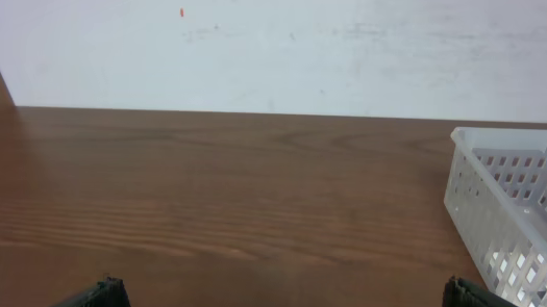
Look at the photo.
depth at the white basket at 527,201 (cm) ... 38.3
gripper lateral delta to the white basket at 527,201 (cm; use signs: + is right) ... +28.1
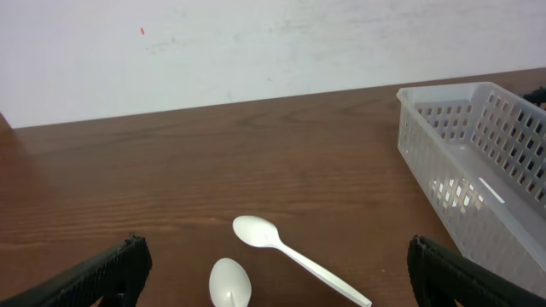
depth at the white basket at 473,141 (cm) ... 39.3
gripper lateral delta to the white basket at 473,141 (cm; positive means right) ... +28.4
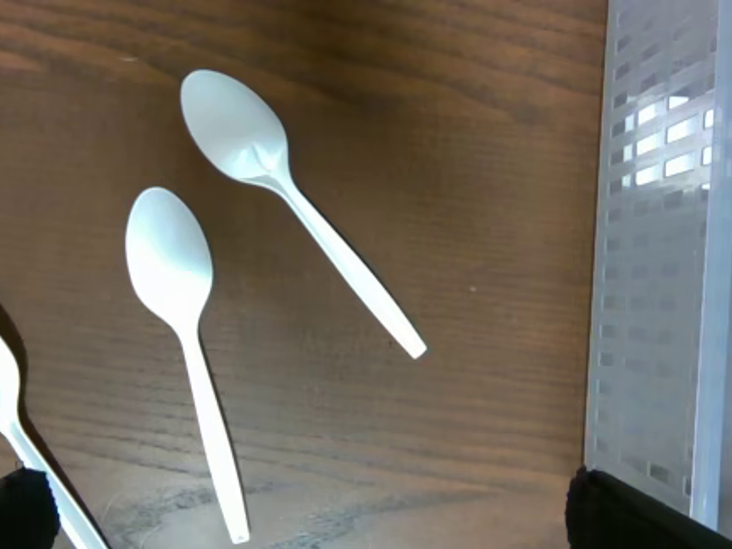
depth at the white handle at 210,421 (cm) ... 25.6
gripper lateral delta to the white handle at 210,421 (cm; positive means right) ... -4.3
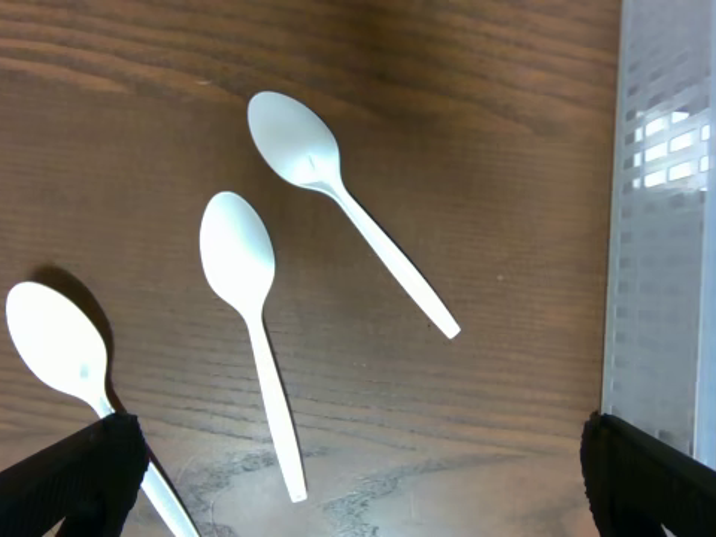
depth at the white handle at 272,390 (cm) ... 25.8
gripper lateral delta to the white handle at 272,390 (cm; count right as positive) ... -4.5
